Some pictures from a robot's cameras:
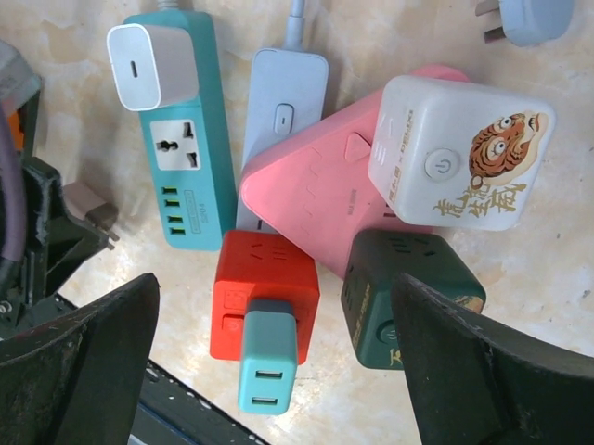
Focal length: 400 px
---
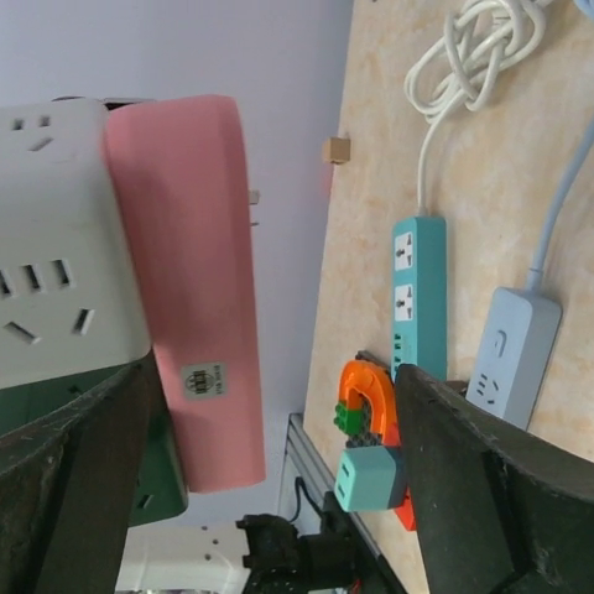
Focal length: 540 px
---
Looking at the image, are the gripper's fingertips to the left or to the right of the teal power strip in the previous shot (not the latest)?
right
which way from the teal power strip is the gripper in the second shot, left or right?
left
